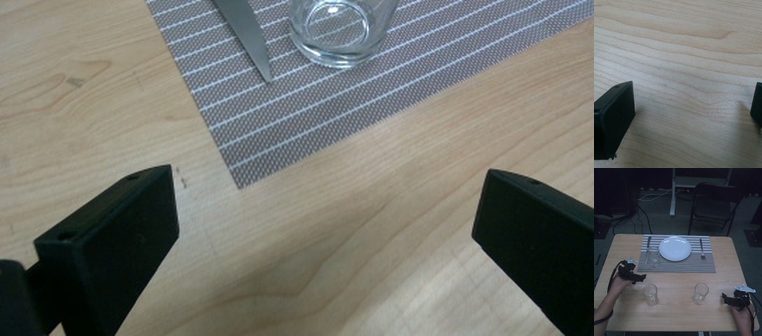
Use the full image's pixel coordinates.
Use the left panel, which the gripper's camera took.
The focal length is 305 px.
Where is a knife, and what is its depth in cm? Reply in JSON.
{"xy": [247, 35], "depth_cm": 18.3}
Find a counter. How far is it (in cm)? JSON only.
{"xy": [393, 231], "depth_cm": 14.6}
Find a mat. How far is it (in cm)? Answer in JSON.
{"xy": [364, 90], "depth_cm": 17.3}
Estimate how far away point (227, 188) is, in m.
0.151
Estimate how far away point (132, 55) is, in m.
0.177
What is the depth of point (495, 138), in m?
0.166
